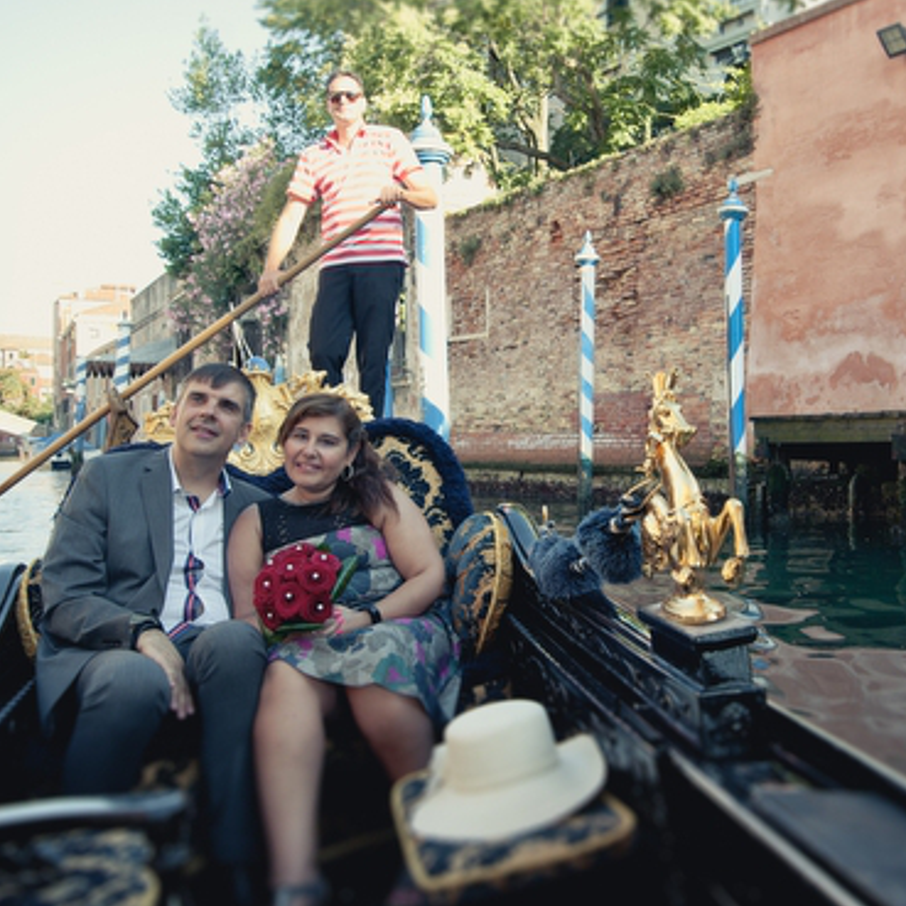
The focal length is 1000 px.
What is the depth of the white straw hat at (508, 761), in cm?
106.7
